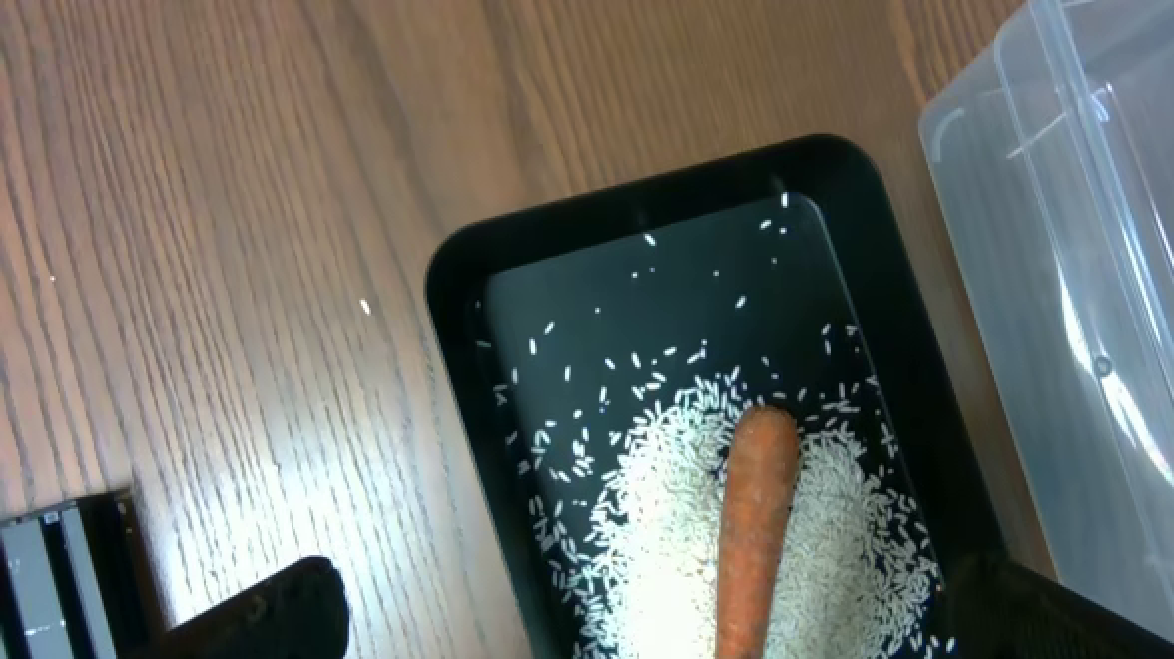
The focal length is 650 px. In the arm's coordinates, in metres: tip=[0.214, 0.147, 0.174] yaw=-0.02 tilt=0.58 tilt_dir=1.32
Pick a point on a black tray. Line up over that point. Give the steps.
Black tray: at (556, 262)
Going straight down, the gripper lands at: (573, 487)
Error right in the picture ≈ -0.010 m
Error up in the picture ≈ 0.096 m
Picture right, in the arm's axes = (cos(yaw), sin(yaw)) = (cos(-0.02), sin(-0.02)) = (1.000, -0.020)
Picture up, in the arm's axes = (-sin(yaw), cos(yaw)) = (0.020, 1.000)
Move = error right · picture right + error up · picture up = -0.010 · (1.000, -0.020) + 0.096 · (0.020, 1.000) = (-0.008, 0.096) m
Target = tip + move = (0.214, 0.147) + (-0.008, 0.096) = (0.206, 0.243) m
Length of the move = √((-0.008)² + 0.096²) = 0.096 m
Already lined up (within 0.02 m)? 0.096 ≥ 0.02, so no
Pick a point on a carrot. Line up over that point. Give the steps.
Carrot: at (765, 442)
Going straight down, the gripper lands at: (573, 487)
Error right in the picture ≈ 0.074 m
Error up in the picture ≈ 0.020 m
Picture right, in the arm's axes = (cos(yaw), sin(yaw)) = (cos(-0.02), sin(-0.02)) = (1.000, -0.020)
Picture up, in the arm's axes = (-sin(yaw), cos(yaw)) = (0.020, 1.000)
Move = error right · picture right + error up · picture up = 0.074 · (1.000, -0.020) + 0.020 · (0.020, 1.000) = (0.074, 0.019) m
Target = tip + move = (0.214, 0.147) + (0.074, 0.019) = (0.288, 0.166) m
Length of the move = √(0.074² + 0.019²) = 0.076 m
Already lined up (within 0.02 m)? 0.076 ≥ 0.02, so no
